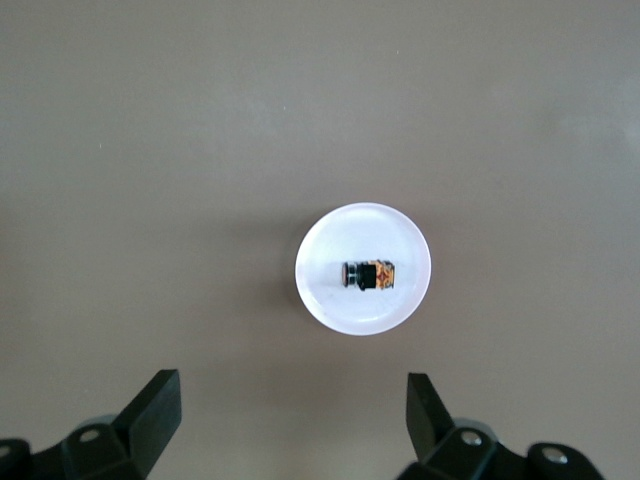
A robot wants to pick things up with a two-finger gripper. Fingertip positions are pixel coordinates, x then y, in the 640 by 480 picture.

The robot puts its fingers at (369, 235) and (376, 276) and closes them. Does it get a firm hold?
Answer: No

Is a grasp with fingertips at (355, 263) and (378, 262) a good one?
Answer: No

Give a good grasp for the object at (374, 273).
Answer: [[366, 252], [366, 291]]

